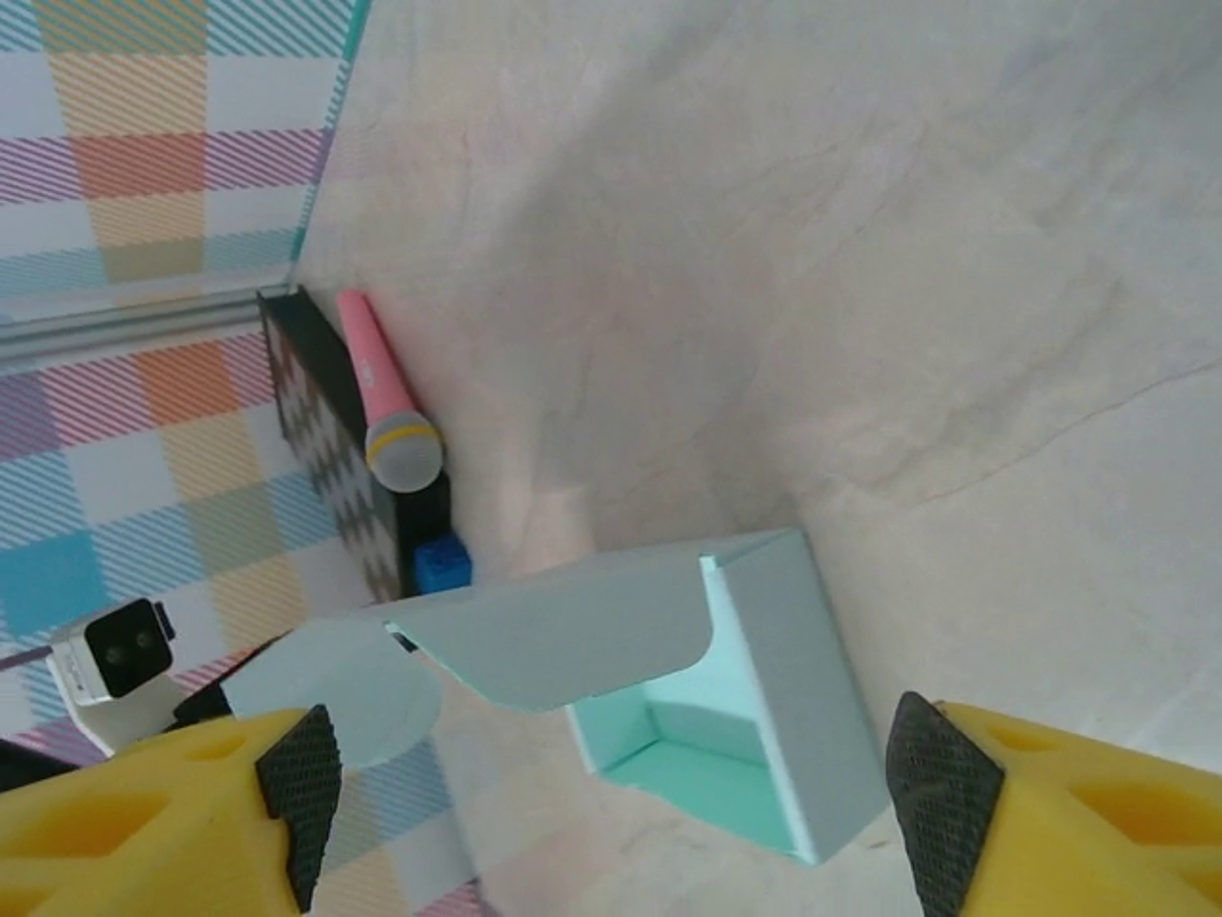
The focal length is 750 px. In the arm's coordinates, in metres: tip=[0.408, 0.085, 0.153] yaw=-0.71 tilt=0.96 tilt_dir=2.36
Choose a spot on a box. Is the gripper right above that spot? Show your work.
Box: at (793, 660)
Spot straight below the gripper: (1126, 469)
Gap right in the image ~ -0.071 m
Gap up in the image ~ -0.088 m
Image right, in the arm's axes = (cos(yaw), sin(yaw)) = (cos(-0.71), sin(-0.71)) = (0.758, -0.652)
Image up, in the arm's axes = (-sin(yaw), cos(yaw)) = (0.652, 0.758)
Move = gap right * image right + gap up * image up = -0.071 * (0.758, -0.652) + (-0.088) * (0.652, 0.758) = (-0.111, -0.020) m
New position = tip + move = (0.408, 0.085) + (-0.111, -0.020) = (0.297, 0.065) m
Distance to move = sqrt((-0.111)**2 + (-0.020)**2) = 0.113 m
Lined up (within 0.02 m)? 0.113 >= 0.02, so no
